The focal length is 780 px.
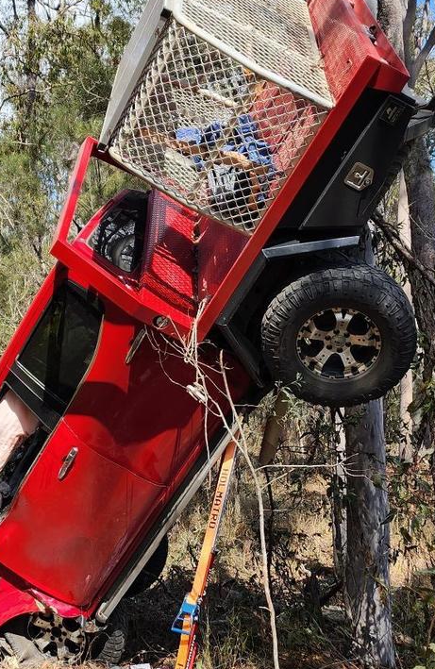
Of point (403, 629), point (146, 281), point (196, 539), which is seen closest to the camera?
point (146, 281)

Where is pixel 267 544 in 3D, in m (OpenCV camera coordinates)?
(0.35, 1.47, 5.55)

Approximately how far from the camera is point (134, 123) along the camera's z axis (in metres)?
3.57

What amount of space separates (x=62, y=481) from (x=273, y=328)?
166 centimetres

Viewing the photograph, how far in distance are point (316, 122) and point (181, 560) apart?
5.73 m

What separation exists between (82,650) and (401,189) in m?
8.49

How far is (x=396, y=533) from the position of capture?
319 inches

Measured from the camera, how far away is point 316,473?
17.9 feet

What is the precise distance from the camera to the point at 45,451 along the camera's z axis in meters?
4.47

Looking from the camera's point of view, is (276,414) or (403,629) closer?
(276,414)

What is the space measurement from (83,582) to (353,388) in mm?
2084

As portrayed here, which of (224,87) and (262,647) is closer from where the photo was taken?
(224,87)

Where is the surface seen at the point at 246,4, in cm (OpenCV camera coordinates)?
(15, -166, 390)

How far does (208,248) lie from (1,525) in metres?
2.02

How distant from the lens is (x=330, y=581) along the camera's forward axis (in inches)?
252

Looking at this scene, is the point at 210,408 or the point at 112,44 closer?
the point at 210,408

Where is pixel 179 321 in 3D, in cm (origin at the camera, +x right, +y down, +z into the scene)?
(-19, -7, 398)

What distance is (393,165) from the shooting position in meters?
3.70

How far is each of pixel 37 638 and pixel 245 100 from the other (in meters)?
3.37

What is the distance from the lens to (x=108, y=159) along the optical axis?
175 inches

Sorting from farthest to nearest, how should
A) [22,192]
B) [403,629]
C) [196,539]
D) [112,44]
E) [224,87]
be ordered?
[22,192]
[112,44]
[196,539]
[403,629]
[224,87]

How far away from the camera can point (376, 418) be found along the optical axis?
16.6 feet

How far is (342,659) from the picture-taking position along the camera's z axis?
4.66 metres
